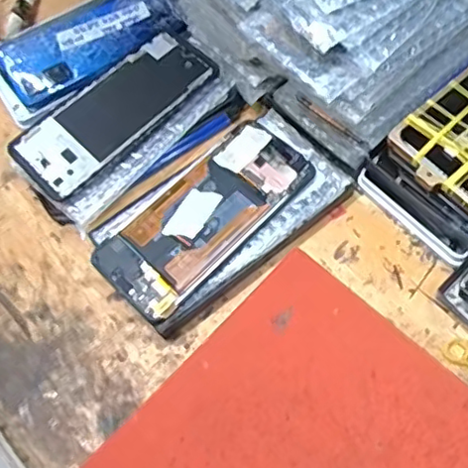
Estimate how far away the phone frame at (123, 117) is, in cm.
47.8
